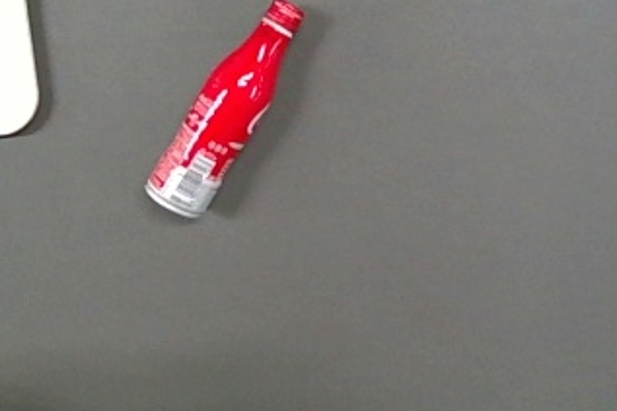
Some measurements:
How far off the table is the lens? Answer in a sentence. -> The camera is at 0.626 m.
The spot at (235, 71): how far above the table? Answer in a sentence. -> It's 0.045 m up.
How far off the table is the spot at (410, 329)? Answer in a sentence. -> It's 0.000 m up.
